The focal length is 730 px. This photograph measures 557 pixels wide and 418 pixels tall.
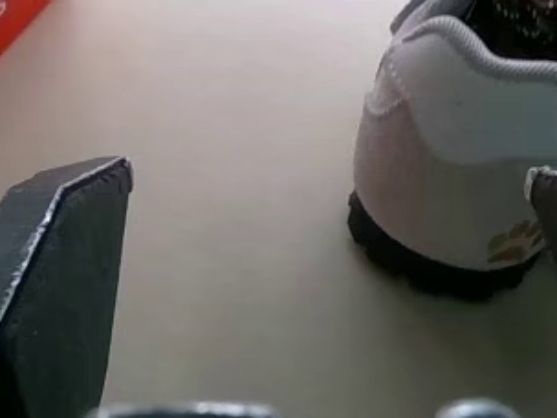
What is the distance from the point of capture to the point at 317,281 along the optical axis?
187 mm

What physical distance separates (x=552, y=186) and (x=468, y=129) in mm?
59

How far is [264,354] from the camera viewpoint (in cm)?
17.3

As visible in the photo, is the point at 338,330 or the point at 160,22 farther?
the point at 160,22

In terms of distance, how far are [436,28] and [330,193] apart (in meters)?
0.07

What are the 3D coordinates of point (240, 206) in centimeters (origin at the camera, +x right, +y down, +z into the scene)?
(-1.0, -0.1, 20.1)

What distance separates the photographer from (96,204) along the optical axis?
8.5 centimetres

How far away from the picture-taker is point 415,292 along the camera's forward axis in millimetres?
188

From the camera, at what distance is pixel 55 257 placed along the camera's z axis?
7.1 cm

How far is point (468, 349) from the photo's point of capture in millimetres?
179

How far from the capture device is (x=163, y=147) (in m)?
0.21

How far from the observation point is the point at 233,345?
17.3 centimetres

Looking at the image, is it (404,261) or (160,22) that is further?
(160,22)

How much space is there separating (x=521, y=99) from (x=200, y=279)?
0.289 ft

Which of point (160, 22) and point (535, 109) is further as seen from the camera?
point (160, 22)

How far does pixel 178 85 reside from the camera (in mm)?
236

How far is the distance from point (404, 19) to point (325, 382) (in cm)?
9.8

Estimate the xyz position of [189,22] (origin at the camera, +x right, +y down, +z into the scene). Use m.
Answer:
(-0.032, -0.068, 0.258)

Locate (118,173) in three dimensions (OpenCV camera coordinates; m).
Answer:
(-0.022, -0.005, 0.098)

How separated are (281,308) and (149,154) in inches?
2.55

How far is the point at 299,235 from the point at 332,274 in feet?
0.05
